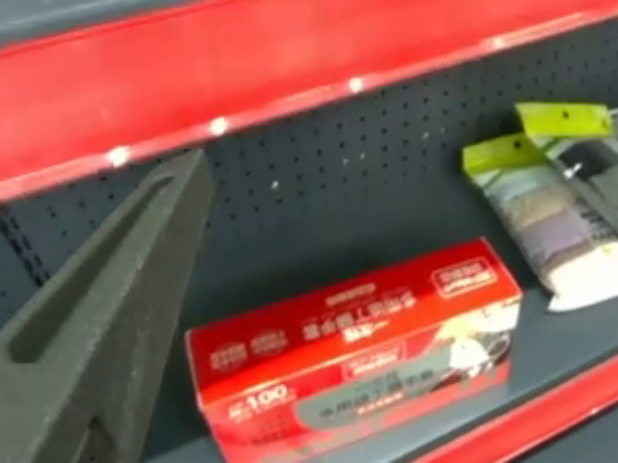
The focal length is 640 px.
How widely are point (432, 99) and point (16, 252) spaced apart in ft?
1.431

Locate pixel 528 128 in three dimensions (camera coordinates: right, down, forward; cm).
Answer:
(23.8, -11.1, 65.7)

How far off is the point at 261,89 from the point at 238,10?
0.026 meters

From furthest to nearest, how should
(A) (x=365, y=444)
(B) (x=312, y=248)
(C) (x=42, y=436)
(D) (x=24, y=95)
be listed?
(B) (x=312, y=248) > (A) (x=365, y=444) > (D) (x=24, y=95) > (C) (x=42, y=436)

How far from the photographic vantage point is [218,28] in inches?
7.93

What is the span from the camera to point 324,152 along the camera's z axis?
26.95 inches

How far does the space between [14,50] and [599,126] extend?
2.154ft

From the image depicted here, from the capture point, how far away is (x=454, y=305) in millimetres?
464

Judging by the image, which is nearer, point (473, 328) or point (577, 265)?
point (473, 328)

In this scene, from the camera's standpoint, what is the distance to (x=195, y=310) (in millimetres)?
662

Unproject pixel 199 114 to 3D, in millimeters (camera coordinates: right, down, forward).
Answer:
(-34, -38, 210)

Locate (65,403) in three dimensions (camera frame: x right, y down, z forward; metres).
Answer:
(-0.028, 0.020, 0.080)

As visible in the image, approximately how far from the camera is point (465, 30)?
0.225 meters

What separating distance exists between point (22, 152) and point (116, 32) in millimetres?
45

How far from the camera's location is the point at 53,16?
19.2 centimetres

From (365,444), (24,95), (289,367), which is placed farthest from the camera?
(365,444)

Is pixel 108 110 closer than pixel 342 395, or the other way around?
pixel 108 110

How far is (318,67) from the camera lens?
0.215 metres

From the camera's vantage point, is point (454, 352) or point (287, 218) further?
point (287, 218)

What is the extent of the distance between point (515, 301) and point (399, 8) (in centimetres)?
30.7

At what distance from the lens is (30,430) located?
0.252 ft

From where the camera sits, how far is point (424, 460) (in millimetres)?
518

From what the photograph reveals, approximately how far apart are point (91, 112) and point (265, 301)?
47.0cm
